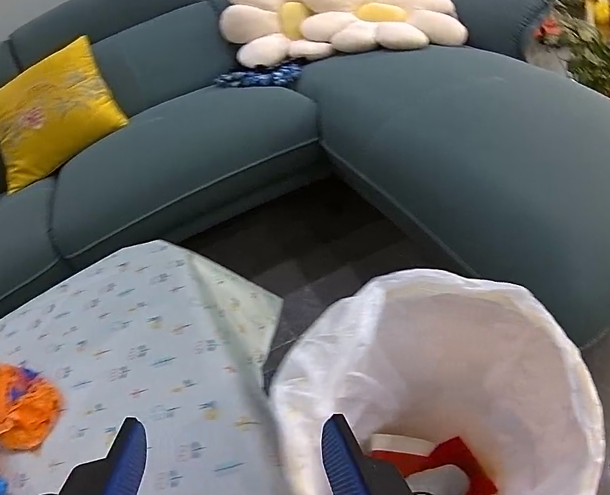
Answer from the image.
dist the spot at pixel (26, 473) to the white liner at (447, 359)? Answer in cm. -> 44 centimetres or so.
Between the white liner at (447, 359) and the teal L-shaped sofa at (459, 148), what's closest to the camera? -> The white liner, I think.
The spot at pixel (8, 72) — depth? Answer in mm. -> 1065 millimetres, roughly.
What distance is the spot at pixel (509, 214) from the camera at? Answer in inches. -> 21 inches from the camera.
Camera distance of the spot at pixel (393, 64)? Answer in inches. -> About 39 inches from the camera.
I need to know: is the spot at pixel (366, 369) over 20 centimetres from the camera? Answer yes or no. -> Yes
